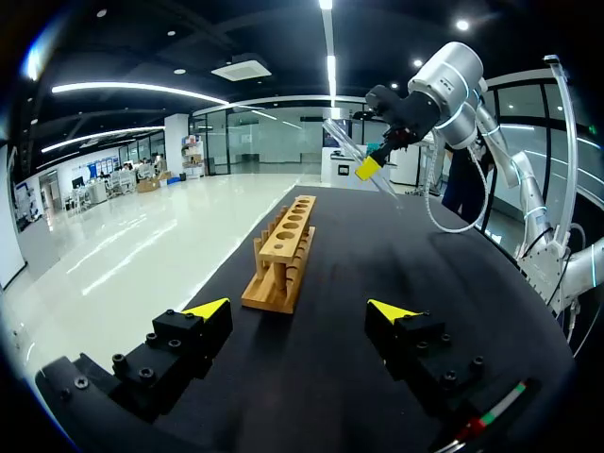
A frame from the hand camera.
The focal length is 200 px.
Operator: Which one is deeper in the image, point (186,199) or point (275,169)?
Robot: point (275,169)
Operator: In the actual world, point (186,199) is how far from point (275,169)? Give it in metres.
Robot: 2.80
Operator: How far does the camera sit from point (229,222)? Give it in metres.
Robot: 2.83
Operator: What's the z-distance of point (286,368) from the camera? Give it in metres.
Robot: 0.16
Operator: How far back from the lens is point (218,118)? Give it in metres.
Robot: 5.42
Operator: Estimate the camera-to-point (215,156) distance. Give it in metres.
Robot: 5.89
